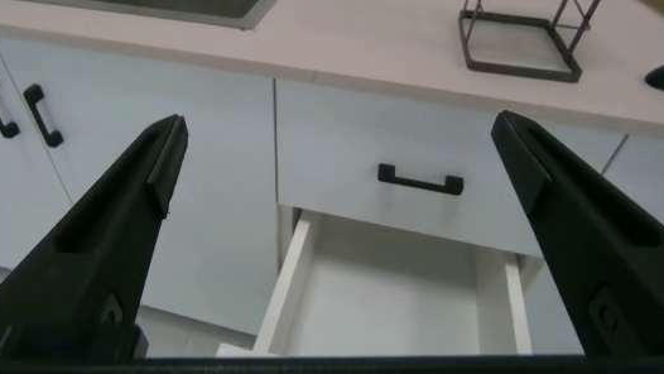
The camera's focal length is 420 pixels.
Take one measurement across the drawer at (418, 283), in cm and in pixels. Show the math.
Actual size ≈ 33.2 cm
Edges: (277, 283), (520, 283)
Size in pixels = 520 - 277 = 243 px
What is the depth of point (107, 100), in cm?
55.5
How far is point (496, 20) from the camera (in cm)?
55.4
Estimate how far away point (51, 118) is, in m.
0.606
